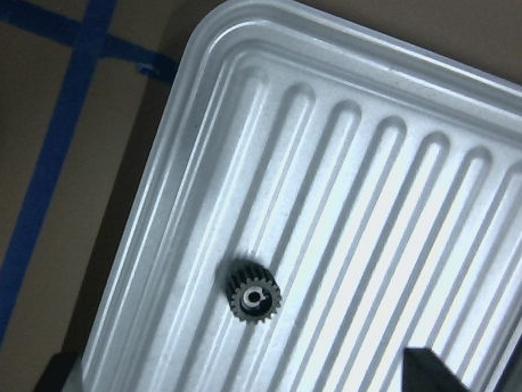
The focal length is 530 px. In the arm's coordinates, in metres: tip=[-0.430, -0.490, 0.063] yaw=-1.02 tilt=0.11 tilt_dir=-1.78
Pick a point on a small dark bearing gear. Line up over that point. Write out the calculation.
Small dark bearing gear: pixel (254, 292)
Where the gripper would land: (217, 288)
Error right in the picture ≈ 0.014 m
Error up in the picture ≈ 0.001 m
Picture right, in the arm's axes = (cos(yaw), sin(yaw)) = (cos(-1.02), sin(-1.02)) = (0.523, -0.852)
Picture up, in the arm's axes = (-sin(yaw), cos(yaw)) = (0.852, 0.523)
Move = error right · picture right + error up · picture up = 0.014 · (0.523, -0.852) + 0.001 · (0.852, 0.523) = (0.008, -0.011) m
Target = tip + move = (-0.430, -0.490) + (0.008, -0.011) = (-0.422, -0.501) m
Length of the move = √(0.008² + (-0.011)²) = 0.014 m
Already lined up (within 0.02 m)? 0.014 < 0.02, so yes
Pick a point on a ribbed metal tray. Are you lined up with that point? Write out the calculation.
Ribbed metal tray: pixel (327, 152)
Where the gripper would land: (217, 288)
Error right in the picture ≈ 0.044 m
Error up in the picture ≈ 0.057 m
Picture right, in the arm's axes = (cos(yaw), sin(yaw)) = (cos(-1.02), sin(-1.02)) = (0.523, -0.852)
Picture up, in the arm's axes = (-sin(yaw), cos(yaw)) = (0.852, 0.523)
Move = error right · picture right + error up · picture up = 0.044 · (0.523, -0.852) + 0.057 · (0.852, 0.523) = (0.072, -0.008) m
Target = tip + move = (-0.430, -0.490) + (0.072, -0.008) = (-0.358, -0.498) m
Length of the move = √(0.072² + (-0.008)²) = 0.072 m
Lined up (within 0.02 m)? 0.072 ≥ 0.02, so no
